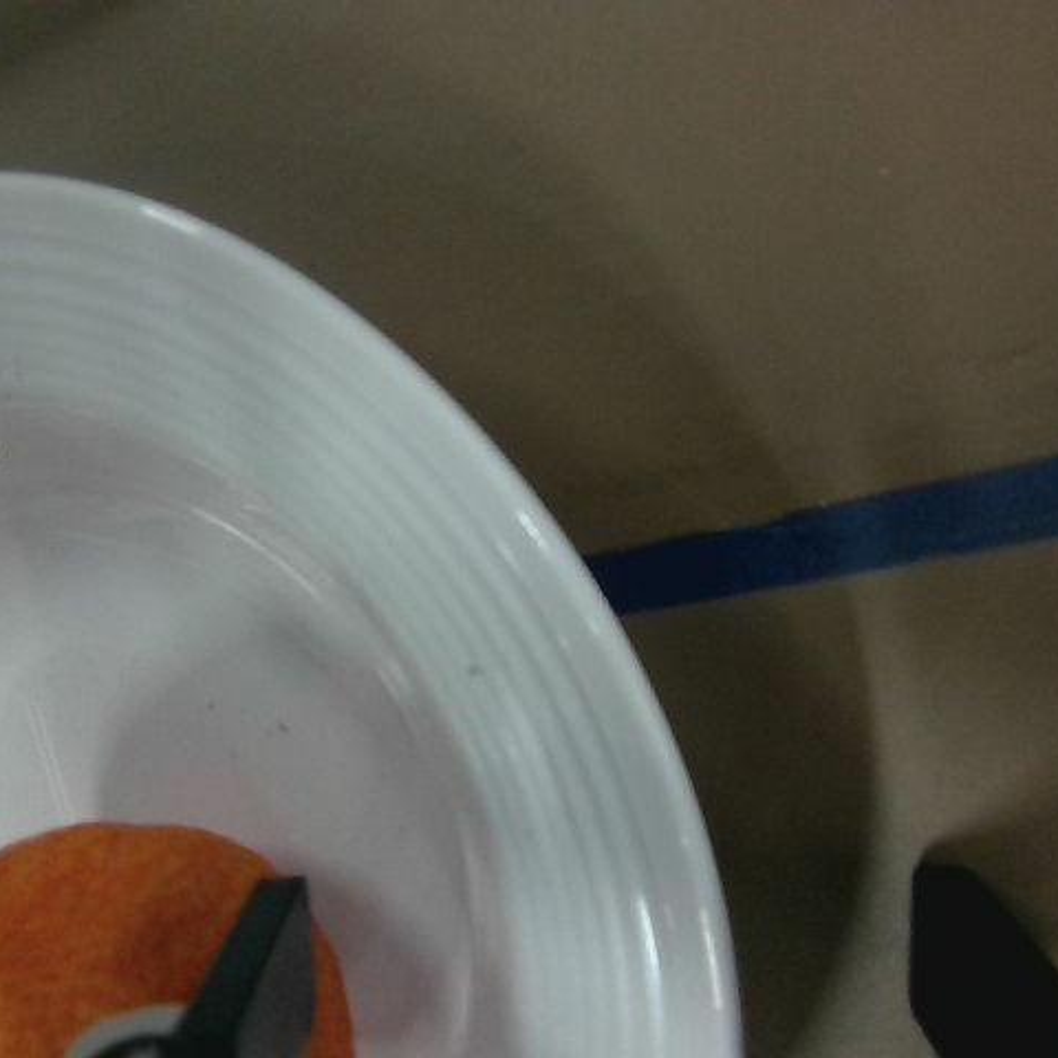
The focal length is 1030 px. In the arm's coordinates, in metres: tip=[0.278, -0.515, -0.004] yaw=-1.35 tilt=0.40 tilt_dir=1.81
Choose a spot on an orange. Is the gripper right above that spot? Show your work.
Orange: pixel (84, 959)
Going straight down, the gripper lands at: (602, 898)
Offset right in the picture ≈ -0.053 m
Offset up in the picture ≈ 0.007 m (as if seen from straight overhead; perspective puts the point's pixel below the landing spot)
Picture right, in the arm's axes = (cos(yaw), sin(yaw)) = (cos(-1.35), sin(-1.35)) = (0.219, -0.976)
Picture up, in the arm's axes = (-sin(yaw), cos(yaw)) = (0.976, 0.219)
Move = offset right × picture right + offset up × picture up = -0.053 × (0.219, -0.976) + 0.007 × (0.976, 0.219) = (-0.005, 0.053) m
New position = tip + move = (0.278, -0.515) + (-0.005, 0.053) = (0.273, -0.462) m
Distance to move = √((-0.005)² + 0.053²) = 0.053 m
Lined up (within 0.02 m)? 0.053 ≥ 0.02, so no
